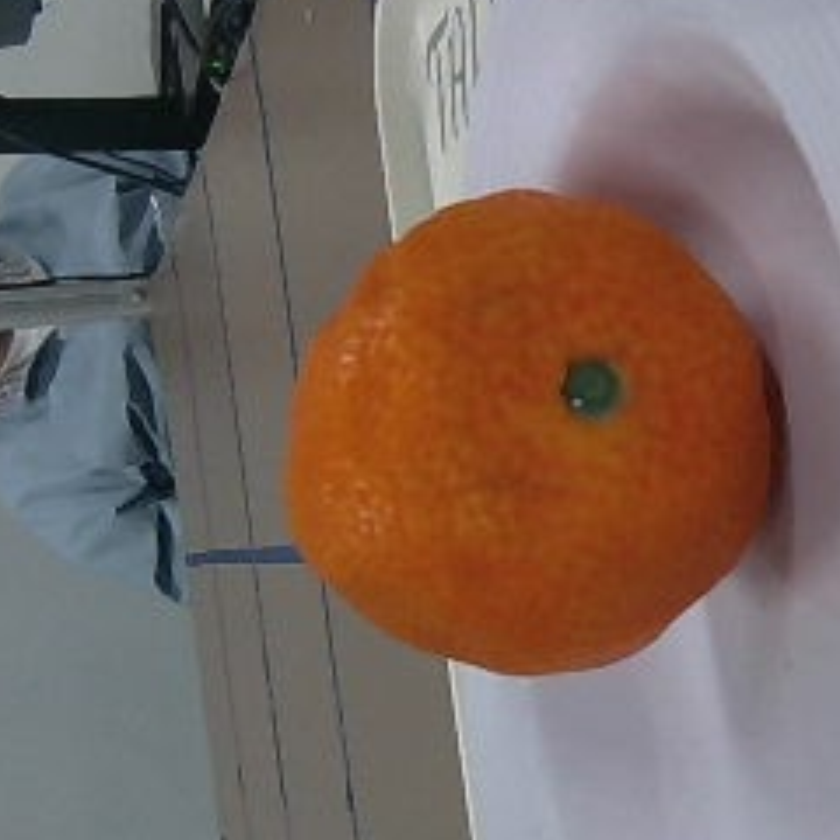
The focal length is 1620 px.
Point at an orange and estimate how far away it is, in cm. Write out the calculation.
Location: (533, 432)
Opposite edges: (361, 606), (700, 267)
Size in pixels = √((700 - 361)² + (606 - 267)²) = 479 px
Real size ≈ 6.6 cm
Distance from the camera = focal length × real size / size in pixels = 1620 × 6.6 / 479 = 22.3 cm
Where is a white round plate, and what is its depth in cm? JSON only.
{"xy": [775, 838], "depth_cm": 25.0}
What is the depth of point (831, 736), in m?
0.230
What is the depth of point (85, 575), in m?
2.306
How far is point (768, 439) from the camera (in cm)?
22.8
